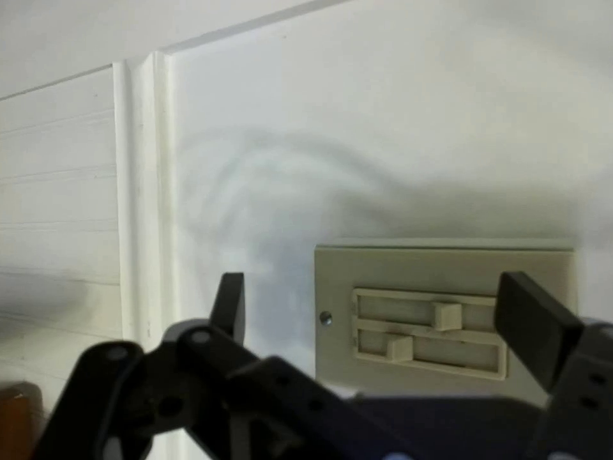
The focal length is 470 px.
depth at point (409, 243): 22.6cm
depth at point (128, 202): 34.0cm
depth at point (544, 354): 13.5cm
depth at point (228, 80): 29.8cm
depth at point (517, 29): 21.9cm
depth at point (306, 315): 27.9cm
